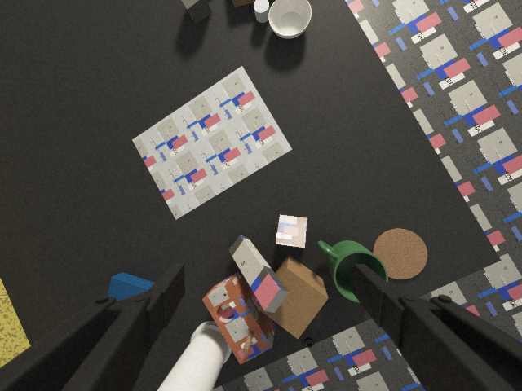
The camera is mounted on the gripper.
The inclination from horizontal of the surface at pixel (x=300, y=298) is 0 deg.
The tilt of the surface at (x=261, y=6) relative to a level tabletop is 1 deg.
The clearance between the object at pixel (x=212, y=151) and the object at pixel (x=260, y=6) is 9.7 cm.
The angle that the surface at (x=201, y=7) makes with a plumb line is 0 deg.
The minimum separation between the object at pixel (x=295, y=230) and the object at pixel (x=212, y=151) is 10.5 cm.
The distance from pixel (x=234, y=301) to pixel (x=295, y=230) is 17.6 cm.
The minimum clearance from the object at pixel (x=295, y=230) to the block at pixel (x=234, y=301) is 10.2 cm.
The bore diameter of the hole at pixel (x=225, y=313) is 3.4 cm.
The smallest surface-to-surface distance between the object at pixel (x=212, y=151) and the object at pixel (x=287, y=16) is 9.0 cm.
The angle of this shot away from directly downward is 8 deg.
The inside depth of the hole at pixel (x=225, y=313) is 1.2 cm.
